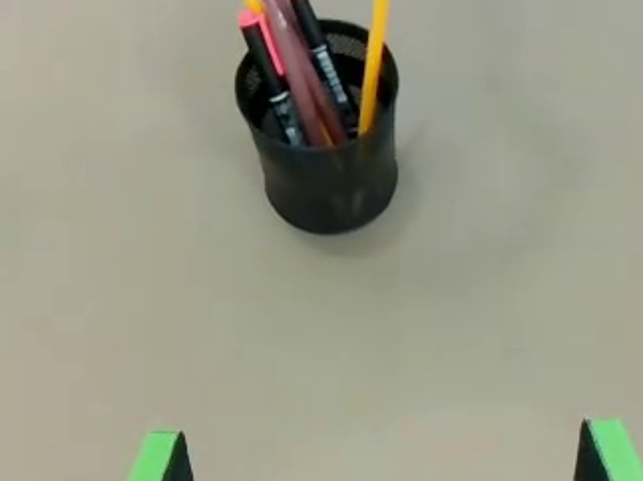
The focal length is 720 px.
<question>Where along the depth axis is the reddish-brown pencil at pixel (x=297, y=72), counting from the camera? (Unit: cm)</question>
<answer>37.1 cm.</answer>
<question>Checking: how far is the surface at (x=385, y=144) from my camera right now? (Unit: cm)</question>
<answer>37.4 cm.</answer>
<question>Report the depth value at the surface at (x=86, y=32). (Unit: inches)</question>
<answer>20.3 in.</answer>
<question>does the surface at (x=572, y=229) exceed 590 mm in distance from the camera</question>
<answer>No.</answer>
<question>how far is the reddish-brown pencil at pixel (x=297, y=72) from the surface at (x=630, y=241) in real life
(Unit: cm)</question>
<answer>22.2 cm.</answer>
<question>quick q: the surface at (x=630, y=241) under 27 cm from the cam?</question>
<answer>No.</answer>
